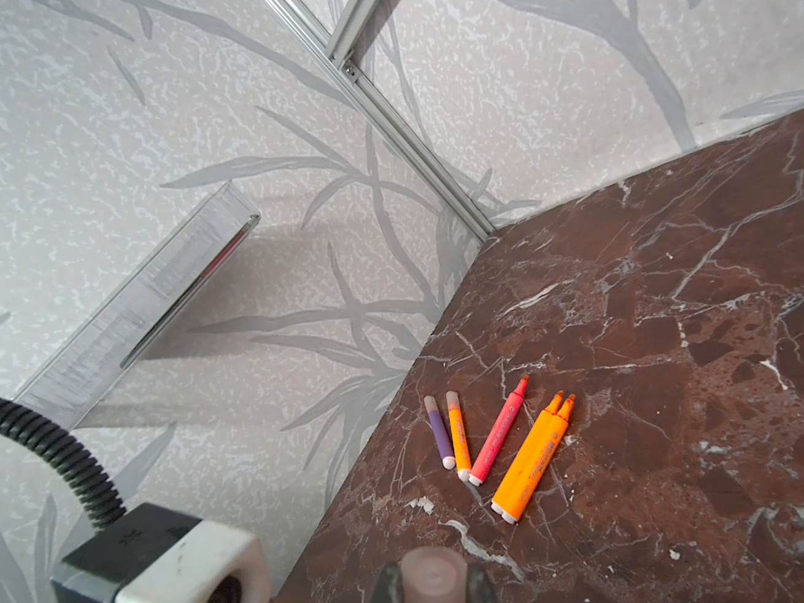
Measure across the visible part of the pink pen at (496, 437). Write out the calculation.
Physical size ≈ 12.3 cm
Endpoints: (473, 483), (528, 376)
Size in pixels = sqrt((528 - 473)^2 + (483 - 376)^2) = 120 px
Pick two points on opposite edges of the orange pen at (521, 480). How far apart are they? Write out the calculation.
Physical size ≈ 10.0 cm
Endpoints: (502, 517), (557, 412)
Size in pixels = sqrt((557 - 502)^2 + (517 - 412)^2) = 119 px
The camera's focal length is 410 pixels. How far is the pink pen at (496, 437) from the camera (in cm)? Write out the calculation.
Depth = focal length * physical size / size in pixels = 410 * 12.3 / 120 = 42.0 cm
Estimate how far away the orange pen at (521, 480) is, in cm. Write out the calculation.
Depth = focal length * physical size / size in pixels = 410 * 10.0 / 119 = 34.5 cm
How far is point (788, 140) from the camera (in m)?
0.386
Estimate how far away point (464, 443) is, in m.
0.468
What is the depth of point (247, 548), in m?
0.119
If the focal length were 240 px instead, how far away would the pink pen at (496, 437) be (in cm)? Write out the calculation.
Depth = focal length * physical size / size in pixels = 240 * 12.3 / 120 = 24.6 cm
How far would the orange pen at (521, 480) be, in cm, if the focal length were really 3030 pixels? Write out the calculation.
Depth = focal length * physical size / size in pixels = 3030 * 10.0 / 119 = 254.6 cm
